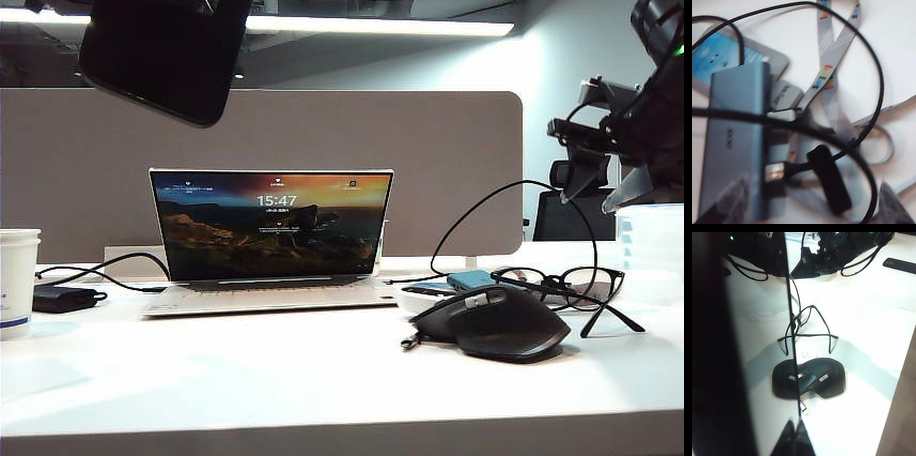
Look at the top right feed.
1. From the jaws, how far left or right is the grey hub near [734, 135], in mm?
75 mm to the left
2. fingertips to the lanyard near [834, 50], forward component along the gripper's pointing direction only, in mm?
about 172 mm
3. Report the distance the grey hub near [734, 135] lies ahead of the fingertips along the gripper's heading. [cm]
about 10.1 cm
